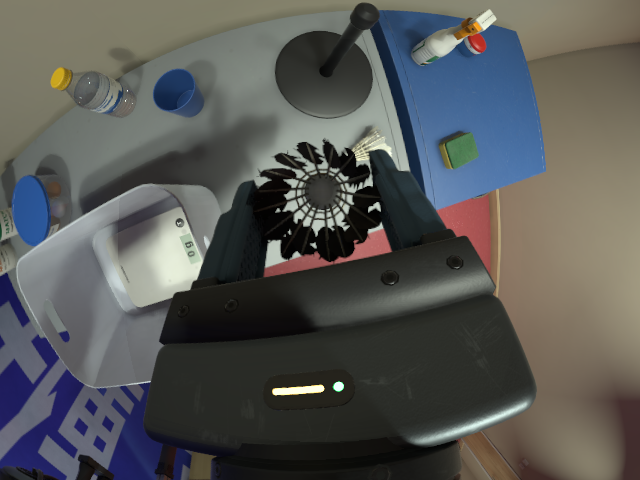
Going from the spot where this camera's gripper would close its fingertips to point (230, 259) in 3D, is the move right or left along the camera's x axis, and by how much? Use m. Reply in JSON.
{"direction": "left", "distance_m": 0.033}

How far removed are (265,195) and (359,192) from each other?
0.182 feet

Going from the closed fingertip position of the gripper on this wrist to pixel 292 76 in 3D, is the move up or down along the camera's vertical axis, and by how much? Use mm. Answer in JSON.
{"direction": "up", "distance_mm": 279}

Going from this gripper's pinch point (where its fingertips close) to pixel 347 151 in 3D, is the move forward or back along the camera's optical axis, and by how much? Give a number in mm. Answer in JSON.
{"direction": "back", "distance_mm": 24}

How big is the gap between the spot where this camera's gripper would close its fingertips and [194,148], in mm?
390

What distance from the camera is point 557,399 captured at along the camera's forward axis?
1.090 meters

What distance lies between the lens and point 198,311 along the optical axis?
0.223ft

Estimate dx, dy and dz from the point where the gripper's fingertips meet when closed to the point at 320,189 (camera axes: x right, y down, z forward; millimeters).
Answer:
(3, -5, 41)

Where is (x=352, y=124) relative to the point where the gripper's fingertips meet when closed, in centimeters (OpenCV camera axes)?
(6.7, -19.7, 32.5)

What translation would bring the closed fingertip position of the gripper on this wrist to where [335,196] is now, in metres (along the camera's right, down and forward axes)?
(0.014, 0.000, 0.041)

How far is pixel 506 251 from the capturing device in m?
1.581

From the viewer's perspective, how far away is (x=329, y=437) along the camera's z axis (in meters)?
0.038

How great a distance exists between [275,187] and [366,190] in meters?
0.052

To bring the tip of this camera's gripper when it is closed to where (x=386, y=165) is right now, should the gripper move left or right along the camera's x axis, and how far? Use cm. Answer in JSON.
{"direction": "right", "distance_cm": 3.5}

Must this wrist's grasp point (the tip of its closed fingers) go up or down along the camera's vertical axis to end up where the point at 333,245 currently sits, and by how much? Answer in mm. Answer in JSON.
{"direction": "down", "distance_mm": 36}

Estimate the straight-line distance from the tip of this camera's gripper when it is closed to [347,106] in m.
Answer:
0.387

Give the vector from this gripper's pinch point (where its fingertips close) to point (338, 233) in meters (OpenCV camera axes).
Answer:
(0.014, 0.029, 0.006)

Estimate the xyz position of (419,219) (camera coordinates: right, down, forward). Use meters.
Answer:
(0.035, -0.007, 0.087)

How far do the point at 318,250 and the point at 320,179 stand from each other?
0.219ft

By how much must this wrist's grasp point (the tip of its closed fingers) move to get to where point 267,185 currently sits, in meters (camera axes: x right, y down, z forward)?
(-0.026, 0.004, -0.015)
